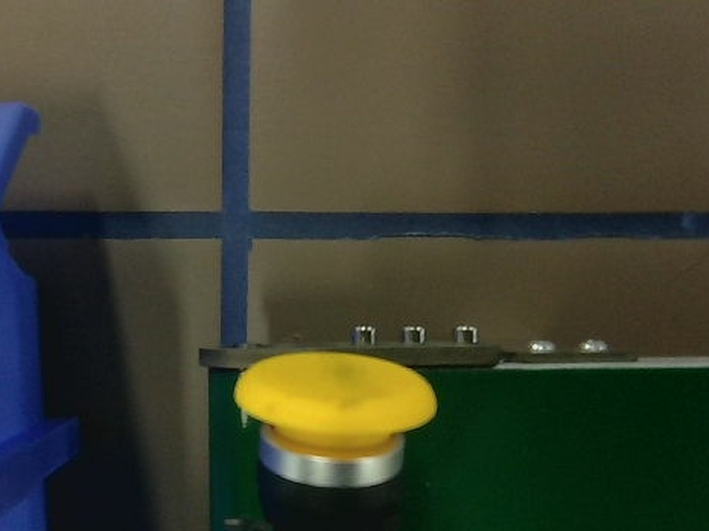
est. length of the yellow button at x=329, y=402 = 4 cm
